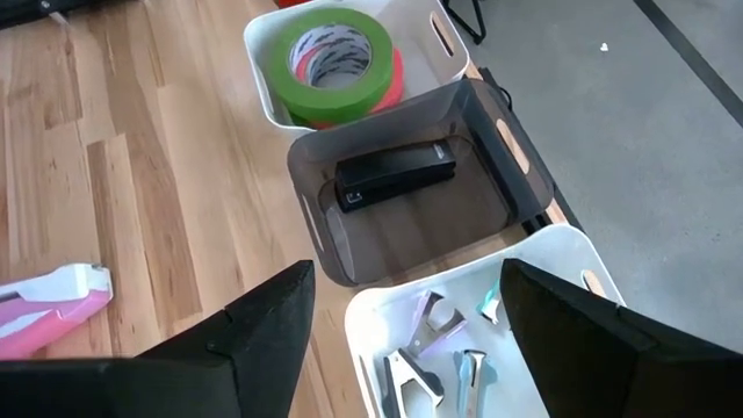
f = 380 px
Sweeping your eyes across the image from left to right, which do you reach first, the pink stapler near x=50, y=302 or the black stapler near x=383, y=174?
the pink stapler

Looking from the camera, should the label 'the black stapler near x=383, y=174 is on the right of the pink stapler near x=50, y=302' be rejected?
no

